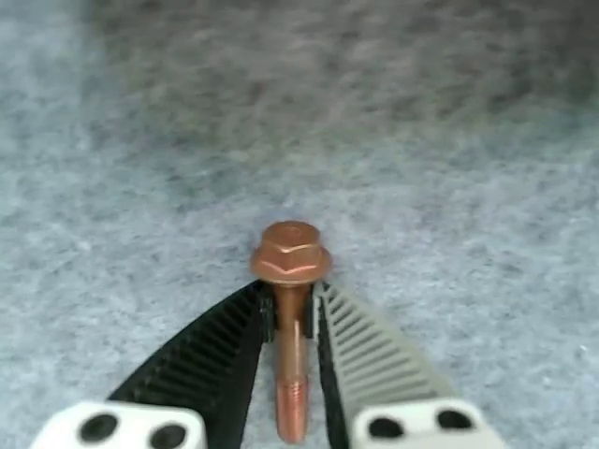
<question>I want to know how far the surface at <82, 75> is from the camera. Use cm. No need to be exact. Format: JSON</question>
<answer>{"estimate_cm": 10}</answer>
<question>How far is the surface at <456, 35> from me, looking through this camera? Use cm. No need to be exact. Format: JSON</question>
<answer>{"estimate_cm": 9}</answer>
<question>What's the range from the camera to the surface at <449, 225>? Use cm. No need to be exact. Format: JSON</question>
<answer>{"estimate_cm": 11}</answer>
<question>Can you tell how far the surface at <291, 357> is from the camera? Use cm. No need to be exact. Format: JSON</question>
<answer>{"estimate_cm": 12}</answer>
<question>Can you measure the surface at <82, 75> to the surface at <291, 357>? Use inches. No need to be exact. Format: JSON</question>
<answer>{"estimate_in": 3}</answer>
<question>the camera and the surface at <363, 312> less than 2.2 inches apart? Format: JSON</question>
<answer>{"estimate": false}</answer>
